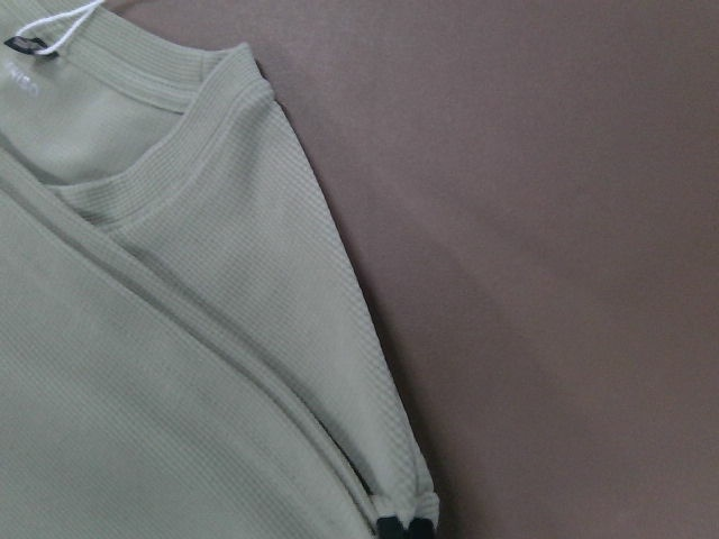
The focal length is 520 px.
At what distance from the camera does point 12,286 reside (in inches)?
8.58

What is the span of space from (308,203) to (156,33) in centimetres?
10.1

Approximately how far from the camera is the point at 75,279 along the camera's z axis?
0.210 meters

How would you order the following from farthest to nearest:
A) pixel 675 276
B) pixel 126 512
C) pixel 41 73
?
pixel 41 73, pixel 126 512, pixel 675 276

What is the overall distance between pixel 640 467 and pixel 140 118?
226 millimetres

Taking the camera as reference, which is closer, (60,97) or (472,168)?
(472,168)

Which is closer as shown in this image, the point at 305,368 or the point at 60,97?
the point at 305,368

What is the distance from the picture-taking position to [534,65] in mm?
187

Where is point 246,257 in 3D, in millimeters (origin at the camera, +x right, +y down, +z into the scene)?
(-44, -4, 199)

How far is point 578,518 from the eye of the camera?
17.6 cm

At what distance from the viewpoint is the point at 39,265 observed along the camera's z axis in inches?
8.46

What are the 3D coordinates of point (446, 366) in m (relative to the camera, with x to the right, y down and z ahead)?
(0.031, 0.036, 0.187)

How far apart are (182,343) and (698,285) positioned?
7.24 inches

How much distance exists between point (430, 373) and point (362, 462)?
0.128 feet

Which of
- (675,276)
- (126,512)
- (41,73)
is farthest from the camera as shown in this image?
(41,73)

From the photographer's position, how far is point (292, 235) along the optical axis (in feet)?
0.644

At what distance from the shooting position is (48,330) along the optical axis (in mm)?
213

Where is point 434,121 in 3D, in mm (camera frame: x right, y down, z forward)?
(27, -54, 193)

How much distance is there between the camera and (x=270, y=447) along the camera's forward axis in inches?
7.49

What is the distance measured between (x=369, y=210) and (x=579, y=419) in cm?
10.4

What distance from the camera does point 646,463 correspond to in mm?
173

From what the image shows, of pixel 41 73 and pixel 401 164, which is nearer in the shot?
pixel 401 164

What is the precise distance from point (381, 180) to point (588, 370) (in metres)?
0.099
